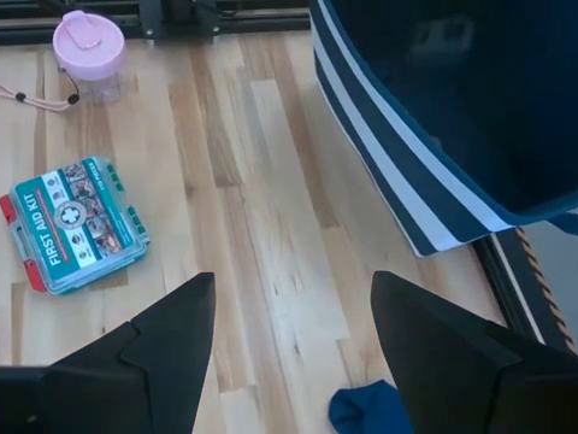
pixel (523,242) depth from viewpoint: 61.3 cm
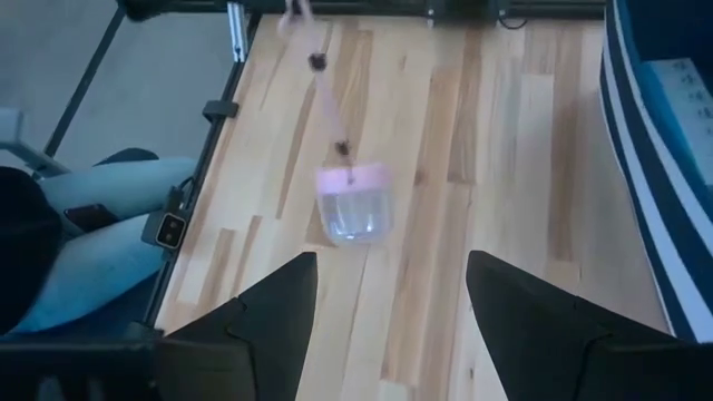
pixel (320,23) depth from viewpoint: 63.7 cm
